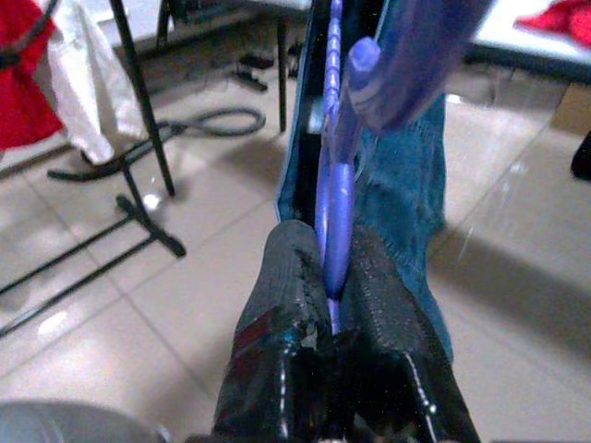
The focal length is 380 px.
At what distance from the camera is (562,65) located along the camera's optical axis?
33.9 centimetres

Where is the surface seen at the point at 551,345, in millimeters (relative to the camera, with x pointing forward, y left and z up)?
(851, -601, -294)

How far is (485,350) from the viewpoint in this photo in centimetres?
85.1

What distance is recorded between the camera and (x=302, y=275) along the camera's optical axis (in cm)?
6.6

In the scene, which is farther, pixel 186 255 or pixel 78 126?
pixel 186 255

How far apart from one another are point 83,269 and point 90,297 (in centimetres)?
11.8

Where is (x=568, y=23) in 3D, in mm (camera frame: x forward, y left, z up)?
(368, -276, 196)

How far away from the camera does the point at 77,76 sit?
0.751 m

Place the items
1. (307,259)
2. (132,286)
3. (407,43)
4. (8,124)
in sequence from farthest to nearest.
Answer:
(132,286), (8,124), (307,259), (407,43)

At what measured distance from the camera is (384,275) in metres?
0.069

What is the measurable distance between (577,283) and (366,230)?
3.758 feet

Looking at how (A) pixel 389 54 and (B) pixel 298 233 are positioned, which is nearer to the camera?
(A) pixel 389 54

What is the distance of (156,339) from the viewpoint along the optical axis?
36.06 inches

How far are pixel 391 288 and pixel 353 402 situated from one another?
20mm

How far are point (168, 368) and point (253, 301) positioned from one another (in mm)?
909

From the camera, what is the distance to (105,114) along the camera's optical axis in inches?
32.68

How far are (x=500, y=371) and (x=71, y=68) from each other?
1.116 meters

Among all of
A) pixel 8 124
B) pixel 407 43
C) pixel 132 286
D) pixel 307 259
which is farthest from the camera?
pixel 132 286

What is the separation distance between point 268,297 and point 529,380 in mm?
966

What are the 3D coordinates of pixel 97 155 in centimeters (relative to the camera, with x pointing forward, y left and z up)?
(83.3, 44.2, 14.3)

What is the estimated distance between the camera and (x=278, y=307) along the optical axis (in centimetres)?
6.0

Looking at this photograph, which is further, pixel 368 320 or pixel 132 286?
pixel 132 286

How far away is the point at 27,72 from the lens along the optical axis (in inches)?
28.15
